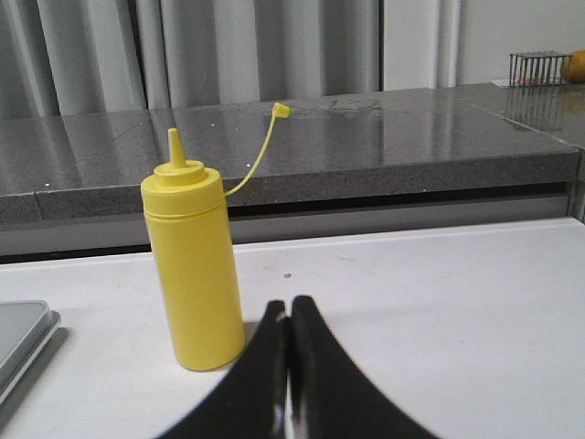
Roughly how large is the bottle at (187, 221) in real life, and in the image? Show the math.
Actual span: about 20.1 cm
Edges: (169, 129), (217, 367)
Apparent span = sqrt((217 - 169)^2 + (367 - 129)^2) = 243 px
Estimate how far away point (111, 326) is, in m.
0.458
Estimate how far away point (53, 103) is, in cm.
114.4
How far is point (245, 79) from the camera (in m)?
1.137
